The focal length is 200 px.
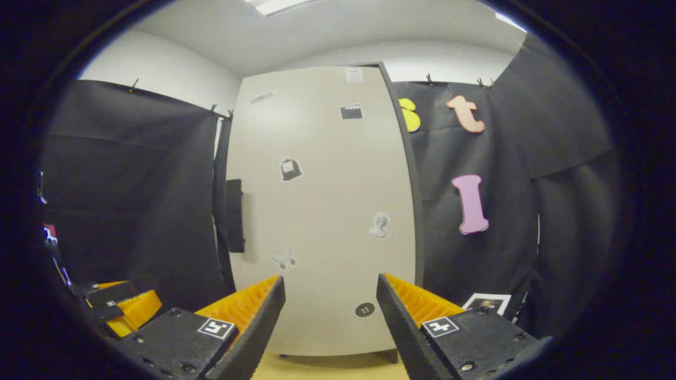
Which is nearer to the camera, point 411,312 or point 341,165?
point 411,312

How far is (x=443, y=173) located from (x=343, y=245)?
70.2 cm

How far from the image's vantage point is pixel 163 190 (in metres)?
0.565

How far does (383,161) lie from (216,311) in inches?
14.50

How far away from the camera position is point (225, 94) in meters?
1.342

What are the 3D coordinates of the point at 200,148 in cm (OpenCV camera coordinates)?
(-66.9, -24.5, 77.2)

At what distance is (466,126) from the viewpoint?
795mm

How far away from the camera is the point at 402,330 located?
7.7 centimetres

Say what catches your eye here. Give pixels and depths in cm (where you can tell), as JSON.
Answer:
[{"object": "box", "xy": [486, 303]}, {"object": "handle", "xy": [233, 216]}, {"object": "door", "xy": [325, 209], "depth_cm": 35.4}]

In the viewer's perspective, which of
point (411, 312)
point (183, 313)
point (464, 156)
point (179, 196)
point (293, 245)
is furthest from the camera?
point (464, 156)

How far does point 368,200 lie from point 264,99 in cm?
34.9

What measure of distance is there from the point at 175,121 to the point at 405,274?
123.1 cm

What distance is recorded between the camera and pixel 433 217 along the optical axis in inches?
31.04

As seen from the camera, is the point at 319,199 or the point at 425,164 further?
the point at 425,164

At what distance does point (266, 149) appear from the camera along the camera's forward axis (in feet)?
1.205

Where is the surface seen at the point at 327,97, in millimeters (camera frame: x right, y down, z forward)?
(-20, -240, 398)

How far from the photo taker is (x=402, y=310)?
88mm

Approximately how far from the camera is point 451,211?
763mm
